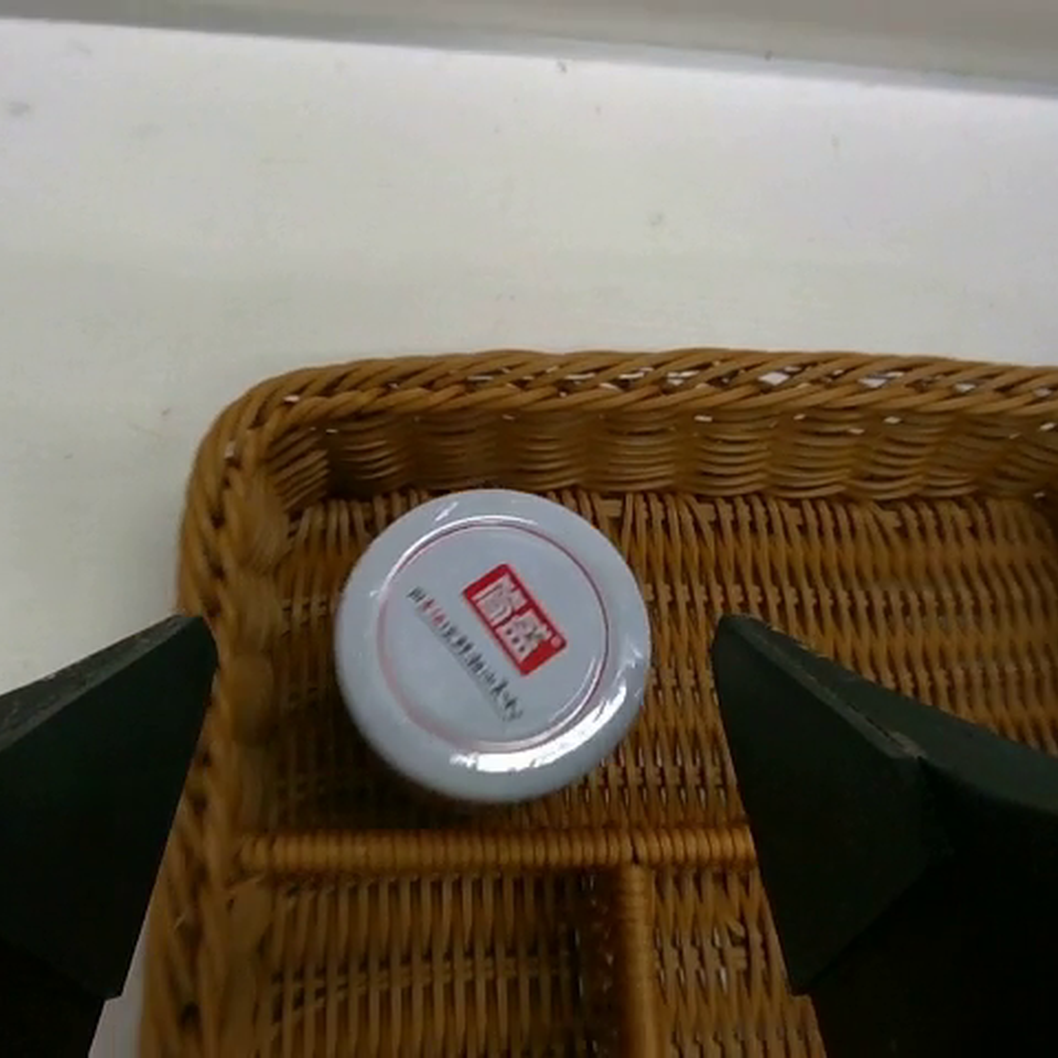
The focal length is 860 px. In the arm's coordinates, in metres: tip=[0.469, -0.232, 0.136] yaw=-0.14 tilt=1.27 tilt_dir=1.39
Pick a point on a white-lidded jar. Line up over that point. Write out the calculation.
White-lidded jar: pixel (492, 640)
Where the gripper would land: (452, 659)
Gap right in the picture ≈ 0.008 m
Gap up in the picture ≈ 0.004 m
Picture right, in the arm's axes = (cos(yaw), sin(yaw)) = (cos(-0.14), sin(-0.14)) = (0.990, -0.140)
Picture up, in the arm's axes = (-sin(yaw), cos(yaw)) = (0.140, 0.990)
Move = gap right × picture right + gap up × picture up = 0.008 × (0.990, -0.140) + 0.004 × (0.140, 0.990) = (0.008, 0.003) m
Target = tip + move = (0.469, -0.232) + (0.008, 0.003) = (0.477, -0.229) m
Length of the move = √(0.008² + 0.003²) = 0.009 m
Lined up already (within 0.02 m)? 0.009 < 0.02, so yes
